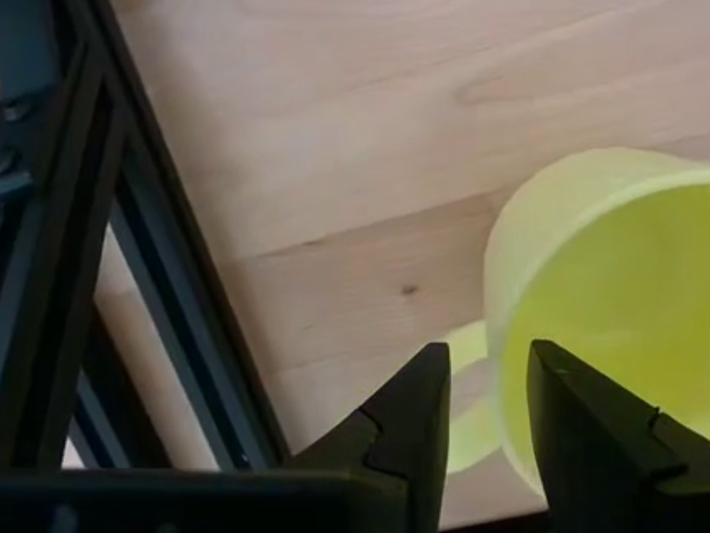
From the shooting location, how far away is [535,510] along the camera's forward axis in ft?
0.749

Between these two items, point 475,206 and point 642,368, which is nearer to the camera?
point 642,368

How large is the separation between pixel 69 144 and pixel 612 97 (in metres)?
0.168

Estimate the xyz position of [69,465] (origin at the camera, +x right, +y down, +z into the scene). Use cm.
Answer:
(-12.5, 8.8, 25.7)

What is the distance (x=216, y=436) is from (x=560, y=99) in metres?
0.186

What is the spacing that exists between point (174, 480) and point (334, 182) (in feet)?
0.566

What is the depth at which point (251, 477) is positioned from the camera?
0.036 metres

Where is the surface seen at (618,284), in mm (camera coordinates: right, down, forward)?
(95, 7, 184)

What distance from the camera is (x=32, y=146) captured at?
0.156m

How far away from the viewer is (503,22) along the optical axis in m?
0.174

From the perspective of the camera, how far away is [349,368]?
226mm

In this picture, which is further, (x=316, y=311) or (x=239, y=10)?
(x=316, y=311)

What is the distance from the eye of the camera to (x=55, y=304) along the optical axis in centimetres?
14.9

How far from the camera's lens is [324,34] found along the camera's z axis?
7.38 inches

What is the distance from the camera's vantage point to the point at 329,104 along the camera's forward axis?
0.194 metres

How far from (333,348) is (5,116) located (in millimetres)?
131

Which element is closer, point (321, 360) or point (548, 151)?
point (548, 151)

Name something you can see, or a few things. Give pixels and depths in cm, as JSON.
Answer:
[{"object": "black frame rail", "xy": [139, 278], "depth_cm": 21.2}]
